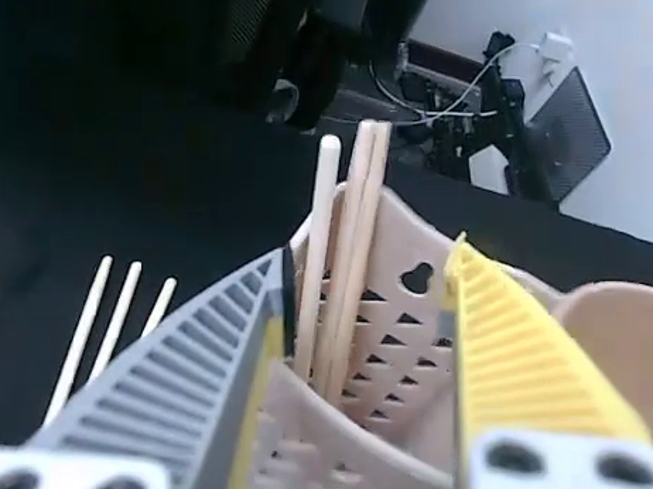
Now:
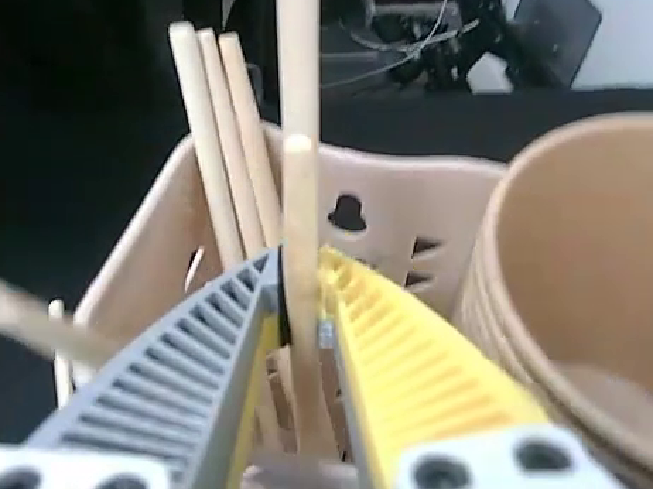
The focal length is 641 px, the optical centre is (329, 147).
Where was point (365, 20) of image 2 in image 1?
[394, 73]
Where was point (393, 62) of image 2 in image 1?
[406, 120]
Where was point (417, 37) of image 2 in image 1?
[436, 105]
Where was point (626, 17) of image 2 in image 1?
[632, 160]
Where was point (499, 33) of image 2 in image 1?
[512, 130]
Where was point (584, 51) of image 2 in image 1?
[581, 177]
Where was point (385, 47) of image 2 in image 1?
[404, 103]
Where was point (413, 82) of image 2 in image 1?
[418, 146]
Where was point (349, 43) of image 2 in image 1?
[373, 88]
